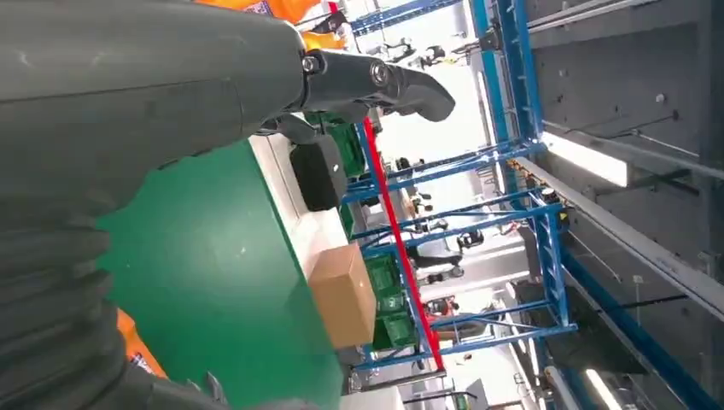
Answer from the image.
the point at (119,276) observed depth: 40.8 cm
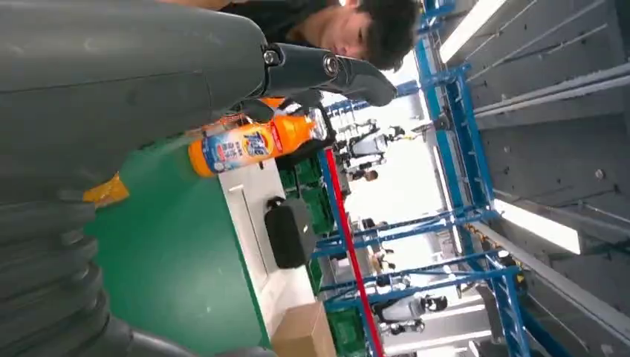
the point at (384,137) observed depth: 340.2 cm
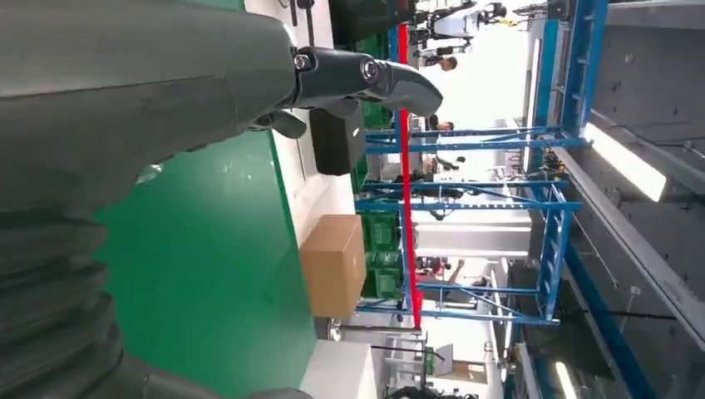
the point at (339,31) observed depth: 157.4 cm
